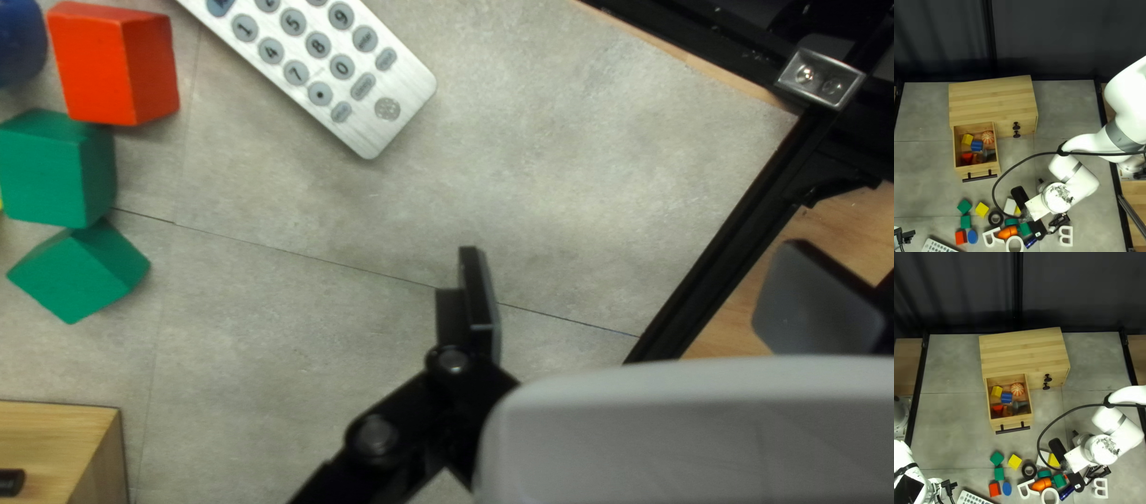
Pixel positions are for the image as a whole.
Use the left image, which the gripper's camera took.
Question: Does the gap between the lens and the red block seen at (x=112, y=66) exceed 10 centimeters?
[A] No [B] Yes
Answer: [B]

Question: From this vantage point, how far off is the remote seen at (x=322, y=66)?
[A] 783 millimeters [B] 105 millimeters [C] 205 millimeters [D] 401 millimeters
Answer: [C]

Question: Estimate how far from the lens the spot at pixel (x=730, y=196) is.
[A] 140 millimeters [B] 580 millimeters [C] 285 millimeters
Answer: [C]

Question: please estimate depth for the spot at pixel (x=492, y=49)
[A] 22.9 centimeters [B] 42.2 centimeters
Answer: [A]

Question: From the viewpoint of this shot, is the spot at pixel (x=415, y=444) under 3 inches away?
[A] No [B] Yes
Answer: [A]

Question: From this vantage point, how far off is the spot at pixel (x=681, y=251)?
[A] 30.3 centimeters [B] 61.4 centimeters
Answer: [A]

